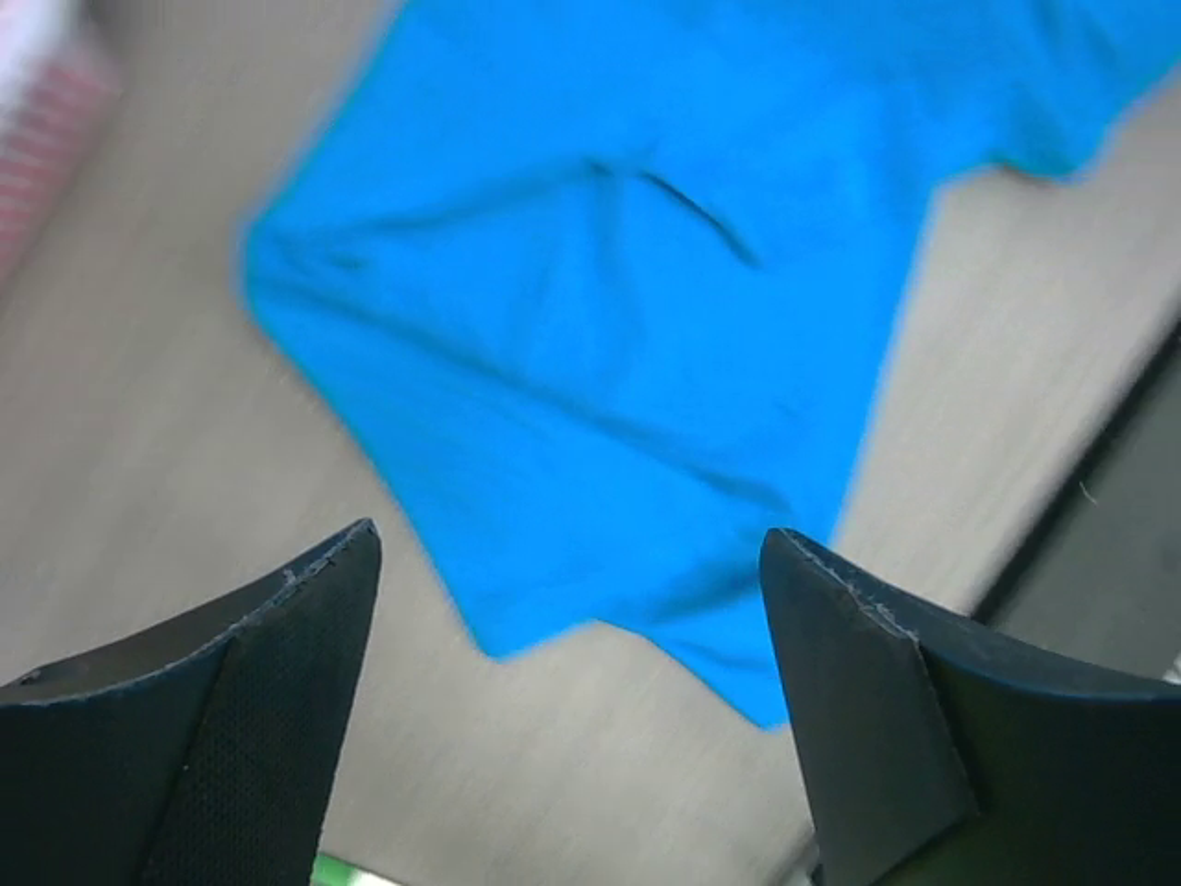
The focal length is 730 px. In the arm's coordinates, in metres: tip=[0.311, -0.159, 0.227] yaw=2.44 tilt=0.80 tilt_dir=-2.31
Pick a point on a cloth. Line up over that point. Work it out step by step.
Cloth: pixel (584, 259)
Where the gripper would land: (561, 449)
Gap right in the picture: about 0.010 m
Gap up in the picture: about 0.092 m
Picture right, in the arm's axes = (cos(yaw), sin(yaw)) = (cos(2.44), sin(2.44)) = (-0.764, 0.645)
Picture up, in the arm's axes = (-sin(yaw), cos(yaw)) = (-0.645, -0.764)
Move = gap right * picture right + gap up * picture up = 0.010 * (-0.764, 0.645) + 0.092 * (-0.645, -0.764) = (-0.067, -0.064) m
Goal = tip + move = (0.311, -0.159) + (-0.067, -0.064) = (0.244, -0.223) m
Distance to move = sqrt((-0.067)^2 + (-0.064)^2) = 0.093 m
Already lined up (within 0.02 m)? 0.093 >= 0.02, so no
